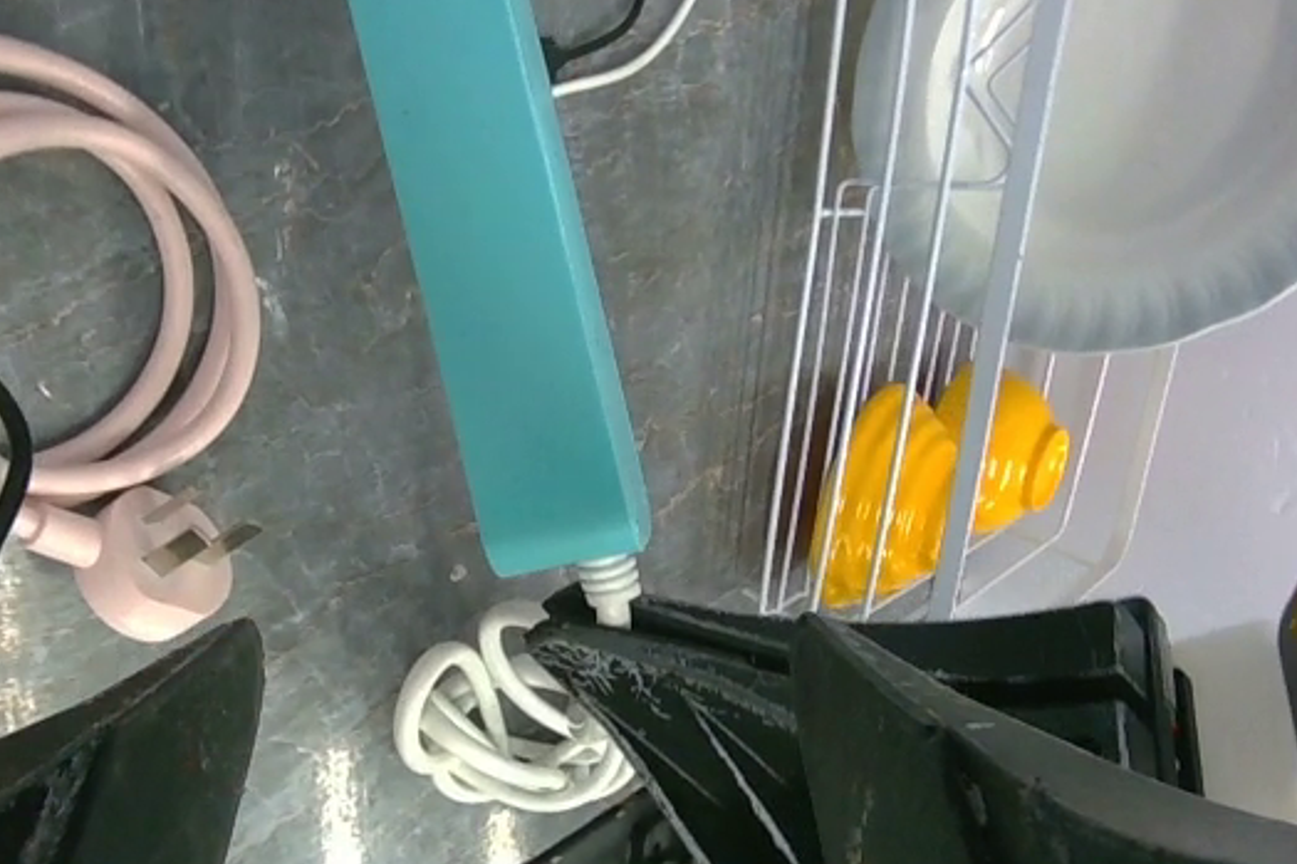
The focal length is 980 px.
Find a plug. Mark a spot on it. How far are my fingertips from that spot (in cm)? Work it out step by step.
Where the fingertips would meet: pixel (523, 625), depth ≈ 14.9 cm
Plug: pixel (159, 575), depth ≈ 23.1 cm
Forward = object depth - fingertip depth = 23.1 - 14.9 = 8.2 cm
Right of the fingertips ≈ -8.8 cm
Down from the fingertips ≈ -0.2 cm
Total distance = √(forward² + right² + down²) = √(8.2² + (-8.8)² + (-0.2)²) = 12.0 cm
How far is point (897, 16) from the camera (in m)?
0.409
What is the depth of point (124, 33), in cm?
22.1
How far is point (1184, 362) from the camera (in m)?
0.614
